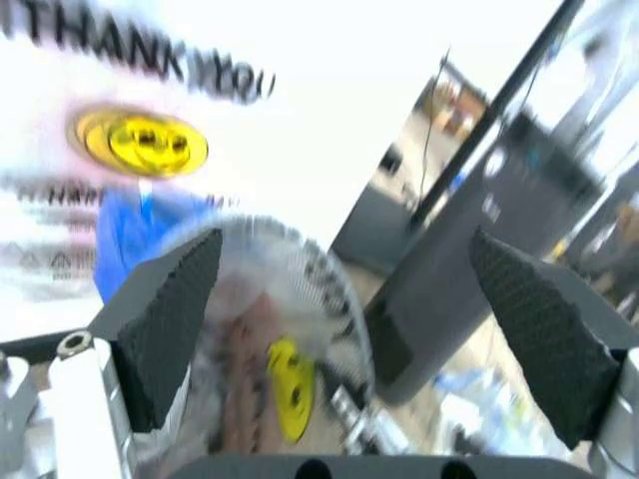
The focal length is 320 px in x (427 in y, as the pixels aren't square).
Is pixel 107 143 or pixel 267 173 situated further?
pixel 267 173

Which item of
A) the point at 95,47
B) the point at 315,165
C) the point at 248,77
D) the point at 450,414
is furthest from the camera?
the point at 450,414

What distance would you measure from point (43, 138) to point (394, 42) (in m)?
0.49

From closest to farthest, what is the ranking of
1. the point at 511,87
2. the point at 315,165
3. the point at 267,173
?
the point at 267,173 → the point at 315,165 → the point at 511,87

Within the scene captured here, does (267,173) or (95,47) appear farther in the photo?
(267,173)

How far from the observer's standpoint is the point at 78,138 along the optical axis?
333mm

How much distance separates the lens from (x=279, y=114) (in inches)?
16.81

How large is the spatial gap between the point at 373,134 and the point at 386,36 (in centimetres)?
15.7

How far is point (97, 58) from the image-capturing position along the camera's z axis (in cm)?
30.3

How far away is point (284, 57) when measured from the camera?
39.8 cm

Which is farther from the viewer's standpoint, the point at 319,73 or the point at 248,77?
the point at 319,73

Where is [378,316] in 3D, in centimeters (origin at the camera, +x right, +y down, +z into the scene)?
(16.6, 15.4, 87.3)

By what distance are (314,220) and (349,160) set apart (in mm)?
129

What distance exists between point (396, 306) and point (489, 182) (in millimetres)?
311

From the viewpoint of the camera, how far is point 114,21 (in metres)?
0.29

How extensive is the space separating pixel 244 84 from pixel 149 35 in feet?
0.35

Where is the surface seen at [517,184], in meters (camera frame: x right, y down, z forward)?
(0.421, -0.089, 0.675)

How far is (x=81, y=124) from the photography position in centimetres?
32.7

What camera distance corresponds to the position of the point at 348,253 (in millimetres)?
1139

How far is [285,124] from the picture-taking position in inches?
17.34

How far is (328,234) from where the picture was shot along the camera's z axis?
78.5 centimetres

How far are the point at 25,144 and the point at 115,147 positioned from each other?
75 mm

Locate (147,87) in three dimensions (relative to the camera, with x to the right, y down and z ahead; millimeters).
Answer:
(-179, -121, 337)
